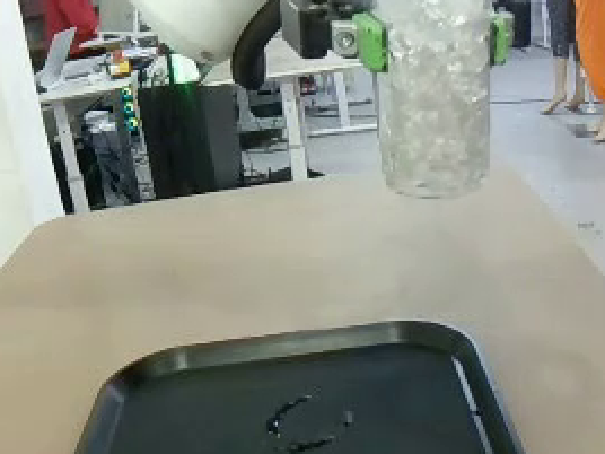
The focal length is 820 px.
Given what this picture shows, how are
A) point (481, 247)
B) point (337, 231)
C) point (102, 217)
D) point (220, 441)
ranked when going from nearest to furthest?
point (220, 441) < point (481, 247) < point (337, 231) < point (102, 217)

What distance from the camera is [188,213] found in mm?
941

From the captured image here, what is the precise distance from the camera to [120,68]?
314.3 centimetres

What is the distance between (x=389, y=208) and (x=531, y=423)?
0.420 meters

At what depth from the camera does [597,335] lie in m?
0.530

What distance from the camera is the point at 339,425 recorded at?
1.557 feet

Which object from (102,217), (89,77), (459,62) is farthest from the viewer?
(89,77)

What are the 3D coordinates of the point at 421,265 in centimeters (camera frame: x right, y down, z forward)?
(10.1, 3.2, 69.6)

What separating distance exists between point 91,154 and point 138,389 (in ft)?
10.642

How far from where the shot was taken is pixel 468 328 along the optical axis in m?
0.569

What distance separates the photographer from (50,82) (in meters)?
3.175

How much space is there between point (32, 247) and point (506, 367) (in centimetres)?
60.2

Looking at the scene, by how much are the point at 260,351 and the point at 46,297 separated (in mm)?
297

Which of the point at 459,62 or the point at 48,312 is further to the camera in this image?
the point at 48,312

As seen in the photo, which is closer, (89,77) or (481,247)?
(481,247)

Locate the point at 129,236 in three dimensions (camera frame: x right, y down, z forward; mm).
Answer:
(-190, 9, 891)

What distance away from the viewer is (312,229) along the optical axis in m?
0.823

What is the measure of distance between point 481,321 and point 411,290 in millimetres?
87

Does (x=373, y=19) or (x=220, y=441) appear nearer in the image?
(x=373, y=19)

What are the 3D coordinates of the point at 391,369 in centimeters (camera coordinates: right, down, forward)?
(5.8, 9.2, 52.8)

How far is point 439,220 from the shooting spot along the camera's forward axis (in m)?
0.795

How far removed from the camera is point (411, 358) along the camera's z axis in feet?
1.760

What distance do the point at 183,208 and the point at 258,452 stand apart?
53.1 centimetres
